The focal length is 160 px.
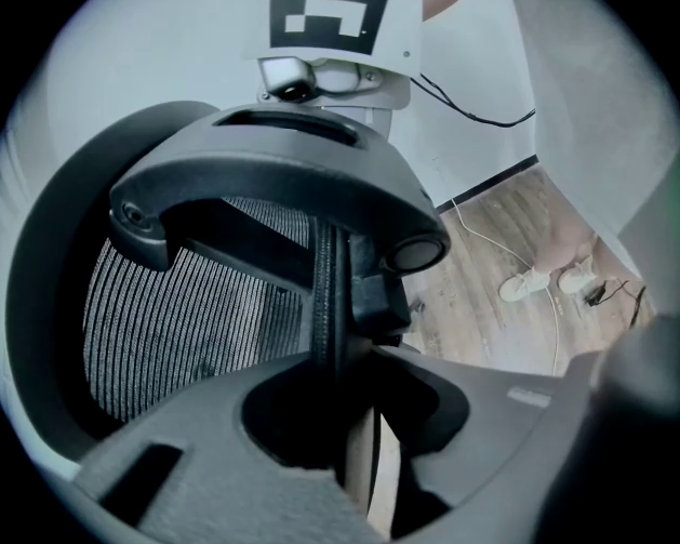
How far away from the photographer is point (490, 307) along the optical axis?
0.626 metres

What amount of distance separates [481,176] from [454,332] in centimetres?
89.6

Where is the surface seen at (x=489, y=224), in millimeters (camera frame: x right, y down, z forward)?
(851, -272, 714)

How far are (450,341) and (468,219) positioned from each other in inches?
28.59

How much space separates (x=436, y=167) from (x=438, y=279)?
621mm

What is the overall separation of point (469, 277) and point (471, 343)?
348 millimetres

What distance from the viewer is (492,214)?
70.6cm

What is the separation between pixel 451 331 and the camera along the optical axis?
0.737 meters

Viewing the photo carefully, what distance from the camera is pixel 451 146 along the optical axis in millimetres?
566

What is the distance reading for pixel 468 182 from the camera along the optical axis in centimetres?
71.9

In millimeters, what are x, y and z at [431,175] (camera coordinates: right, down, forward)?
(483, -509, 717)

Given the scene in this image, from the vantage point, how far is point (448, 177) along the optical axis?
0.716 m

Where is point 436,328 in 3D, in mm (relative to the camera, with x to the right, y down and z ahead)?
(531, 313, 799)

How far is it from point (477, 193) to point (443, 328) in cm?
85.0

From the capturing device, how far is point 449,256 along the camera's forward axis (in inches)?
33.76

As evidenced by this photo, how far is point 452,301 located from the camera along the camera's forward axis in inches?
30.75

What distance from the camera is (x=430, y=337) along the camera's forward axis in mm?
803
